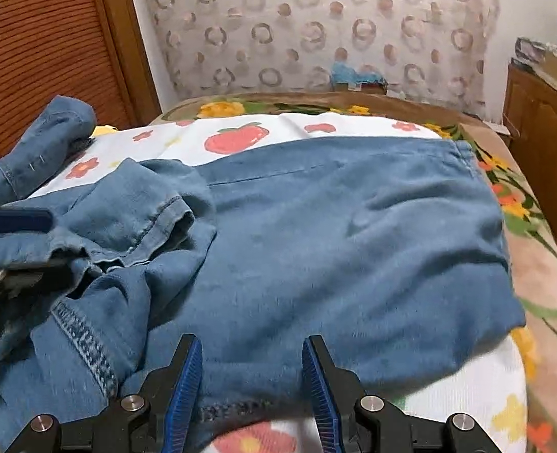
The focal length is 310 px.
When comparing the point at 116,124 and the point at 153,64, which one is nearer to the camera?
the point at 116,124

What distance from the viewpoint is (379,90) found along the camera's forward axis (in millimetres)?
1694

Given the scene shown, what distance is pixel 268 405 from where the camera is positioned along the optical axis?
13.0cm

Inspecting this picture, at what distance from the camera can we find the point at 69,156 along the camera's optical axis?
1.293 ft

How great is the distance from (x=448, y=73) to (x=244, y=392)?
6.973 ft

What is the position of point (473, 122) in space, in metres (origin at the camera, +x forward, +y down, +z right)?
(1.203, -0.485, 0.868)

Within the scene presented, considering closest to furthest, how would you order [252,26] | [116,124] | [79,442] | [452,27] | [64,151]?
[79,442] → [64,151] → [116,124] → [452,27] → [252,26]

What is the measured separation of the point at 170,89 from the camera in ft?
7.19

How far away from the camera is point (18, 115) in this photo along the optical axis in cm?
71.2

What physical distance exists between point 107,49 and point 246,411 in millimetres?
1421

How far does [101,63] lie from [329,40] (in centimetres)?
132.2

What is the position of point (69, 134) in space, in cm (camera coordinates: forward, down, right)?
(37.5, -14.0, -28.7)

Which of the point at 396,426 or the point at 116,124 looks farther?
the point at 116,124

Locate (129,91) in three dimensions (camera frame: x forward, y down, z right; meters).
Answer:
(1.236, -0.614, -0.632)

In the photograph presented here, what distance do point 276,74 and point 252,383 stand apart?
83.57 inches

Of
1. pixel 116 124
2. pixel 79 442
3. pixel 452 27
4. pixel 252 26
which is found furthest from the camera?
pixel 252 26

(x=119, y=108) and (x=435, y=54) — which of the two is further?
(x=435, y=54)

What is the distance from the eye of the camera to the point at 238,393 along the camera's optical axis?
128 millimetres

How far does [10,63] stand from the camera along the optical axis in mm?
635

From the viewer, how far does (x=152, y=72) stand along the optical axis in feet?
6.93

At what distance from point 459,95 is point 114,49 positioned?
1.90 metres

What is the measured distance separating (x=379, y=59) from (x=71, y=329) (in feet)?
6.85

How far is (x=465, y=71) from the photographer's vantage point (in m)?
1.59
